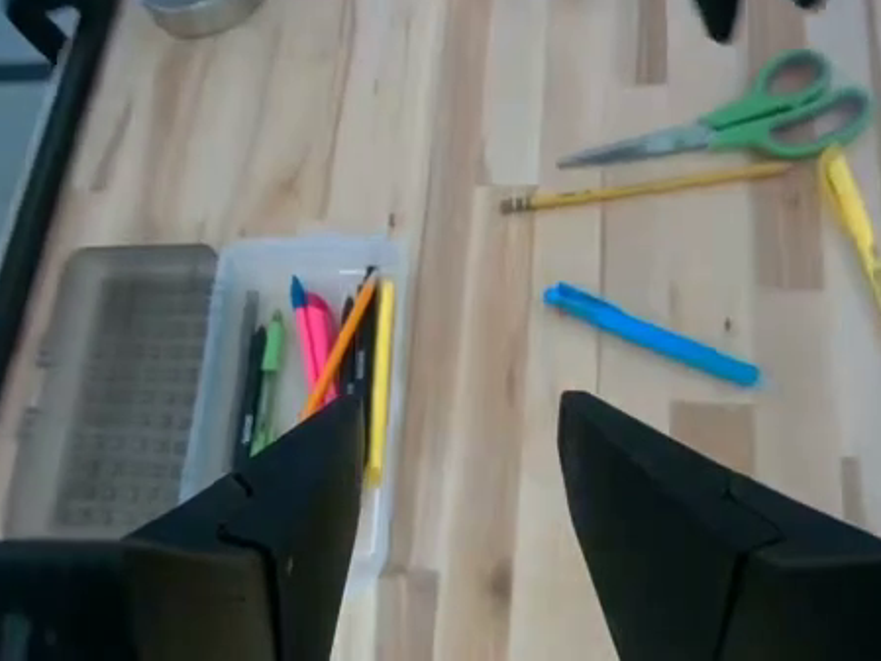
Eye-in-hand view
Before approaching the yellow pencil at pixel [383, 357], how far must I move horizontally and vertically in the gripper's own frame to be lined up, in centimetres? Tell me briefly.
Move 2.6 cm left and 11.4 cm down.

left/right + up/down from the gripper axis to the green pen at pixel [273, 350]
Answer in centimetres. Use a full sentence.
It's 10.3 cm left and 11.7 cm down in the gripper's frame.

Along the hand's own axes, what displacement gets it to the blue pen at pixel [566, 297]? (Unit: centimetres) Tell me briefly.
Move 9.2 cm right, 7.5 cm down and 29.7 cm forward.

